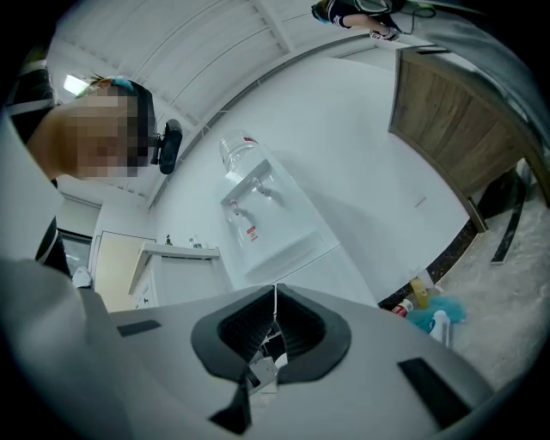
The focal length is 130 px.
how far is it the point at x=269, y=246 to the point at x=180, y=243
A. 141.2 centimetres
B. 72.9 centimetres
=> A. 141.2 centimetres
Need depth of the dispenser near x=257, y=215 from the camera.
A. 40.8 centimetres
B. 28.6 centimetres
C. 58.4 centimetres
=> A. 40.8 centimetres
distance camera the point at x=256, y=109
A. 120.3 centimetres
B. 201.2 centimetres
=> A. 120.3 centimetres
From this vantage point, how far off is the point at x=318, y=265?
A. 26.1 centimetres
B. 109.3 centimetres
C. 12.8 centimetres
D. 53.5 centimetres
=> A. 26.1 centimetres
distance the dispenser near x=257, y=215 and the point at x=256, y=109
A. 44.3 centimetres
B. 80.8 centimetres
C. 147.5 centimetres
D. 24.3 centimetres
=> C. 147.5 centimetres
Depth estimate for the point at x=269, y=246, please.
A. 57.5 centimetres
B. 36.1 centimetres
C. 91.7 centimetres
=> B. 36.1 centimetres
